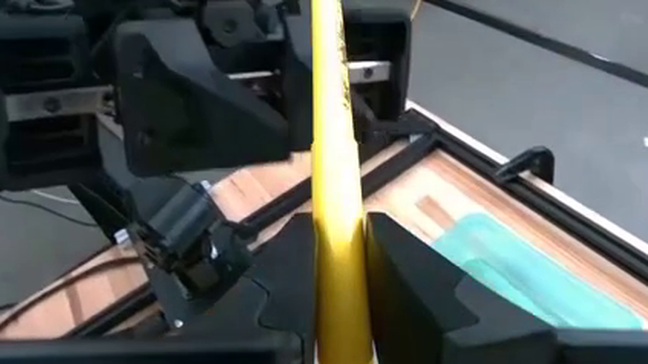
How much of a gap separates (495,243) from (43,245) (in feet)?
6.387

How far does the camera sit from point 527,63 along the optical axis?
2.155 metres

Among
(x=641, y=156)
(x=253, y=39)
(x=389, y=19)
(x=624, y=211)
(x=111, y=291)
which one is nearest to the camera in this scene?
(x=253, y=39)

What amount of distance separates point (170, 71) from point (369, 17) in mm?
122

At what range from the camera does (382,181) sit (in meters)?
0.687

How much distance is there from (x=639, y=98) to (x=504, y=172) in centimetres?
158.7

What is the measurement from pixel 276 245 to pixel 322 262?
17 mm

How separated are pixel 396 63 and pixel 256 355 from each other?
0.256 m

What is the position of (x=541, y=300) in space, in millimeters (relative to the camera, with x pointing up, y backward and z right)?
(-123, -539, 226)

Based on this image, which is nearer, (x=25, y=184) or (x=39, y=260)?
(x=25, y=184)

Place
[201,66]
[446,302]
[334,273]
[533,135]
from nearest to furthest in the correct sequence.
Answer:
[446,302]
[334,273]
[201,66]
[533,135]

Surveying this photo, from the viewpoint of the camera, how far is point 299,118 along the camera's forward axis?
0.183 meters

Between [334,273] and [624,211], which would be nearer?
[334,273]

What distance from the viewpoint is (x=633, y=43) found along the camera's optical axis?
2.082m

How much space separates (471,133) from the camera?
1927 mm

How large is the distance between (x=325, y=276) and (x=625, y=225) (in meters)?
1.690

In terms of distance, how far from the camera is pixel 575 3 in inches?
93.53

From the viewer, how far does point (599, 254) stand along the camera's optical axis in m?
0.551

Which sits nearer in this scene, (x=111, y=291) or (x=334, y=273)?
(x=334, y=273)

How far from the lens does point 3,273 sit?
1.911 meters

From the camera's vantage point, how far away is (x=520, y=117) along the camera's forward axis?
1.936m

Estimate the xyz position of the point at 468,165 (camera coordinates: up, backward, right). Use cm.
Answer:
(2.3, -67.7, 19.2)

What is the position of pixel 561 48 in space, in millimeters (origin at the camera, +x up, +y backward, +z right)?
(585, -2174, 1030)
